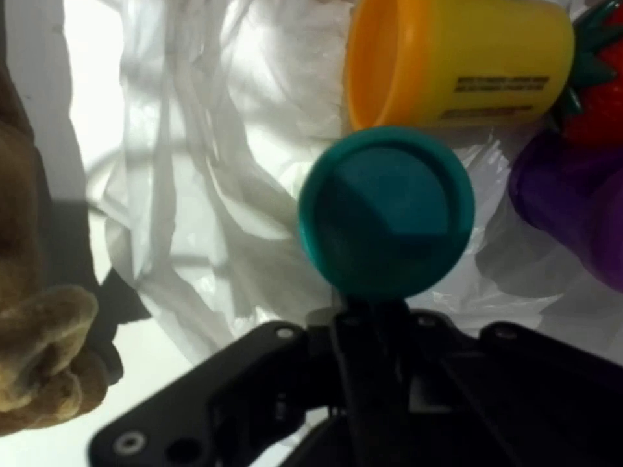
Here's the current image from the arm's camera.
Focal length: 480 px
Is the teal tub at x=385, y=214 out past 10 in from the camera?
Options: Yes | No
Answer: No
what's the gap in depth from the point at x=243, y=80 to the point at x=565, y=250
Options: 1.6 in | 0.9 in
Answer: 1.6 in
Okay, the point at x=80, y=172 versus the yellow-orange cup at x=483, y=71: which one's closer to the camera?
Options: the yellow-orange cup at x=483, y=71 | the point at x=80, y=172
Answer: the yellow-orange cup at x=483, y=71
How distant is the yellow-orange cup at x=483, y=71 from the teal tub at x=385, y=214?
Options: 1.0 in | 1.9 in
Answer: 1.9 in
